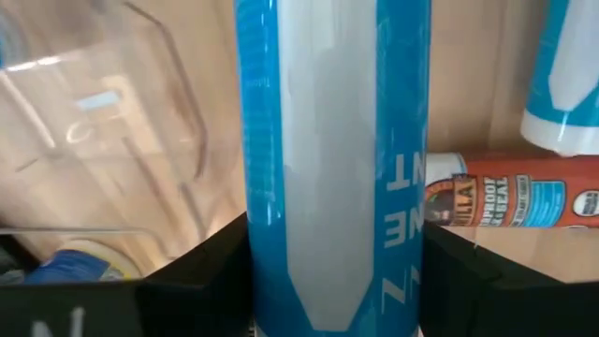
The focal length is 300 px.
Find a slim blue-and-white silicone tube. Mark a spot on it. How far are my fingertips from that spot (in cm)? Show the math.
Where the fingertips would meet: pixel (329, 224), depth ≈ 11.0 cm
Slim blue-and-white silicone tube: pixel (333, 52), depth ≈ 5.9 cm
Ahead = object depth − fingertip depth = 5.9 − 11.0 = -5.1 cm
Right of the fingertips ≈ -0.4 cm
Down from the fingertips ≈ -4.2 cm
Straight-line distance = √(ahead² + right² + down²) = √((-5.1)² + (-0.4)² + (-4.2)²) = 6.6 cm
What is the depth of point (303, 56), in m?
0.060
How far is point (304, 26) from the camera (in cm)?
5.9
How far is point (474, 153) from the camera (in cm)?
19.4
